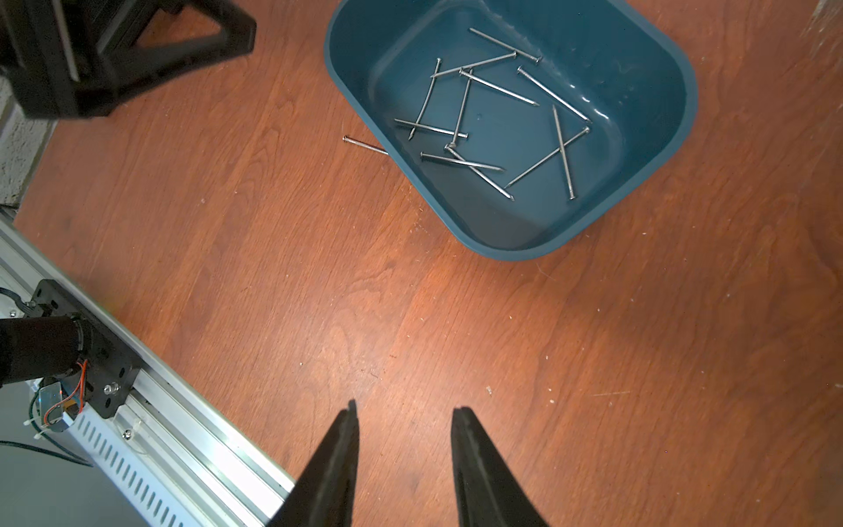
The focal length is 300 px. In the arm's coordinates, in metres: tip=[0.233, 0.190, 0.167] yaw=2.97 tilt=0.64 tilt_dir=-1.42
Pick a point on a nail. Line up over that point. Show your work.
Nail: pixel (365, 146)
Going straight down, the gripper lands at: (452, 351)
Error right in the picture ≈ -0.080 m
Error up in the picture ≈ 0.176 m
Picture right, in the arm's axes = (cos(yaw), sin(yaw)) = (cos(2.97), sin(2.97)) = (-0.985, 0.171)
Picture up, in the arm's axes = (-sin(yaw), cos(yaw)) = (-0.171, -0.985)
Move = error right × picture right + error up × picture up = -0.080 × (-0.985, 0.171) + 0.176 × (-0.171, -0.985) = (0.049, -0.187) m
Target = tip + move = (0.233, 0.190) + (0.049, -0.187) = (0.282, 0.003) m
Length of the move = √(0.049² + (-0.187)²) = 0.193 m
Lined up already (within 0.02 m)? 0.193 ≥ 0.02, so no
